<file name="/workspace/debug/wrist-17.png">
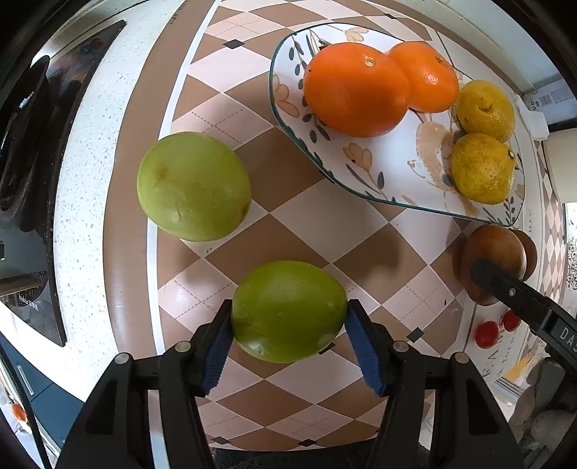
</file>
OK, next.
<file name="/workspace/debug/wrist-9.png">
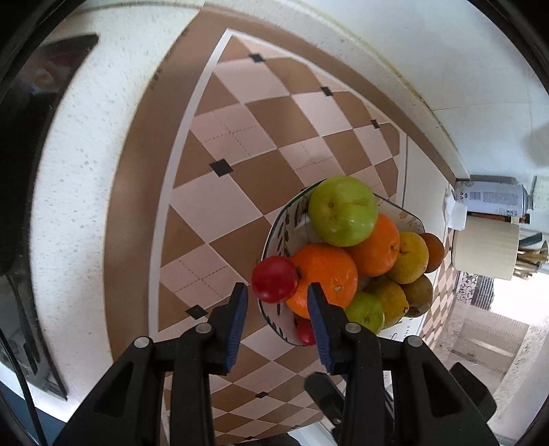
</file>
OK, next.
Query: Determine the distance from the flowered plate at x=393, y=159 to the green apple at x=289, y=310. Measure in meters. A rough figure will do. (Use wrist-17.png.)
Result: 0.12 m
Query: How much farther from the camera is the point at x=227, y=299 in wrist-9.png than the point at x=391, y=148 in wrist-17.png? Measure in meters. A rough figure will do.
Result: 0.04 m
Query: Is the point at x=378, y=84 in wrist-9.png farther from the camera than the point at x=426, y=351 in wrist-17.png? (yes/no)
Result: Yes
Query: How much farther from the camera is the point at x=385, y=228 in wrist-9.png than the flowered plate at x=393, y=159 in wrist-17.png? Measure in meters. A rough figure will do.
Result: 0.04 m
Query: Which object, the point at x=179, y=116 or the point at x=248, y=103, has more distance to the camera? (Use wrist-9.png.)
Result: The point at x=248, y=103
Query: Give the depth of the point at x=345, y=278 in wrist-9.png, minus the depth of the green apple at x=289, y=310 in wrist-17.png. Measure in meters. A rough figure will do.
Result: 0.06 m
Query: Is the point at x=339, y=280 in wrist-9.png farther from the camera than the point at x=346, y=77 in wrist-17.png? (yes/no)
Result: Yes
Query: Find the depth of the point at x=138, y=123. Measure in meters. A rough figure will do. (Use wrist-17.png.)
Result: 0.12 m
